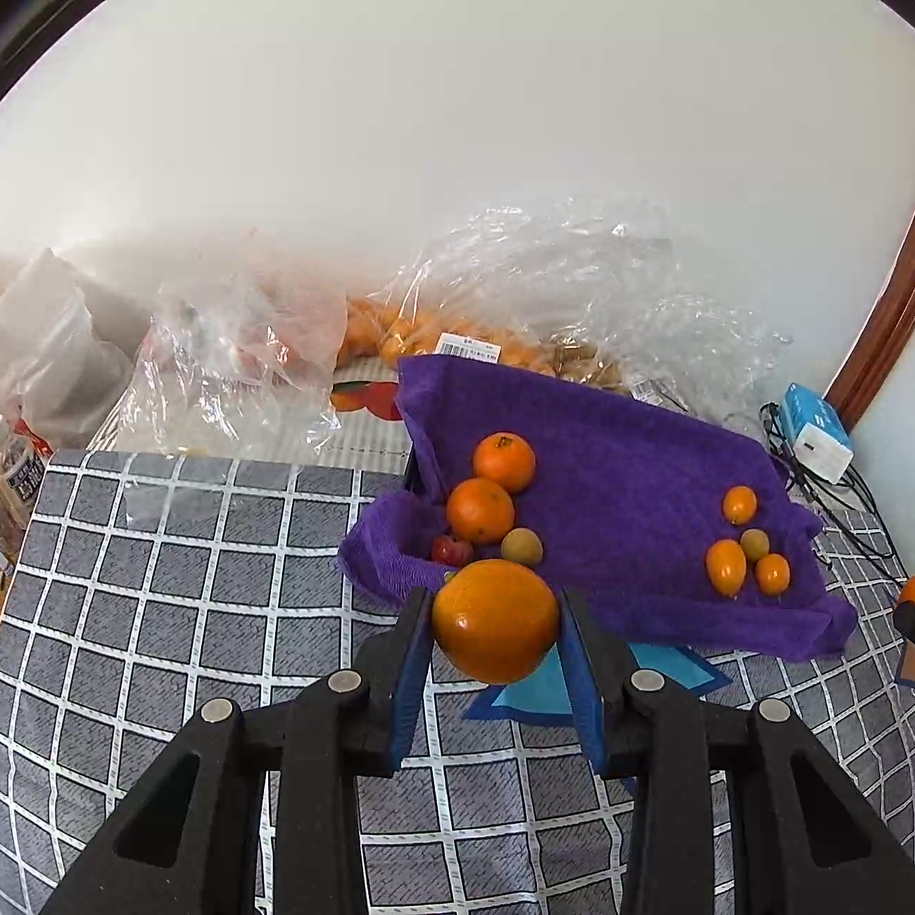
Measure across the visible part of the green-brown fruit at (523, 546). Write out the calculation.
True size ≈ 2.5 cm
Opposite edges: (503, 539), (543, 553)
Apparent size = sqrt((543 - 503)^2 + (553 - 539)^2) = 42 px
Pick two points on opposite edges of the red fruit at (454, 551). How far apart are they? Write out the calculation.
True size ≈ 2.4 cm
Opposite edges: (431, 546), (473, 556)
Apparent size = sqrt((473 - 431)^2 + (556 - 546)^2) = 43 px
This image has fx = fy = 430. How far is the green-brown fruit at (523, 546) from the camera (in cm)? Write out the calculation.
Depth = focal length * true size / apparent size = 430 * 2.5 / 42 = 25.6 cm
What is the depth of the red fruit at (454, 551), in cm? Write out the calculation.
Depth = focal length * true size / apparent size = 430 * 2.4 / 43 = 24.0 cm
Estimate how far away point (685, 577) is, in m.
0.284
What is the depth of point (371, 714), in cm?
7.0
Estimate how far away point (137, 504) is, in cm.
20.9
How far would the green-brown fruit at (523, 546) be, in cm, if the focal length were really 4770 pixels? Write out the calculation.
Depth = focal length * true size / apparent size = 4770 * 2.5 / 42 = 283.9 cm
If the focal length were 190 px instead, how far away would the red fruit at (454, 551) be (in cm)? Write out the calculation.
Depth = focal length * true size / apparent size = 190 * 2.4 / 43 = 10.6 cm
